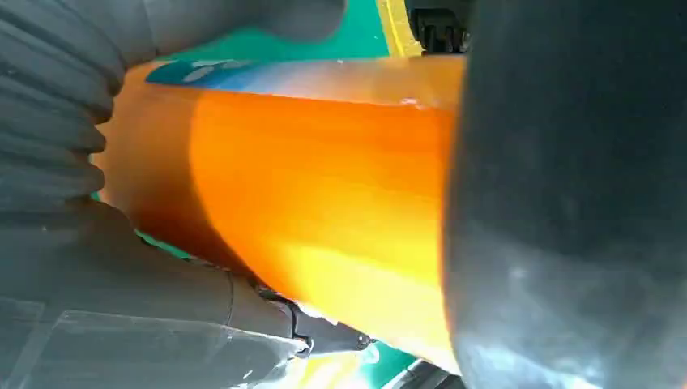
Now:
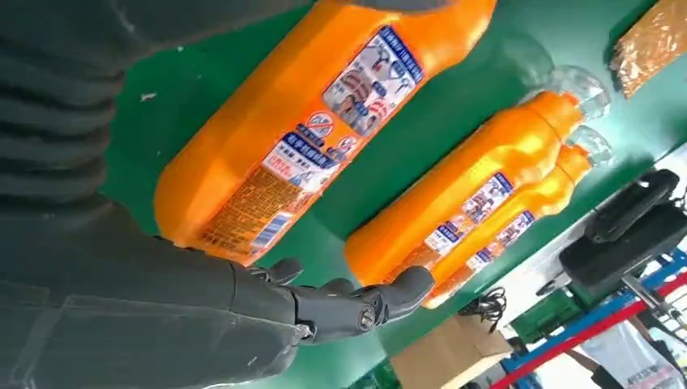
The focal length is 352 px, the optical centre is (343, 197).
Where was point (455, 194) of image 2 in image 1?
out of view
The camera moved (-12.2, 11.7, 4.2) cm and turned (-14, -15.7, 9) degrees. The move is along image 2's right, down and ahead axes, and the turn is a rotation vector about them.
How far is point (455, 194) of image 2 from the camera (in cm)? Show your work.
In image 1: out of view, so can't triangulate
Estimated depth ≈ 33.1 cm
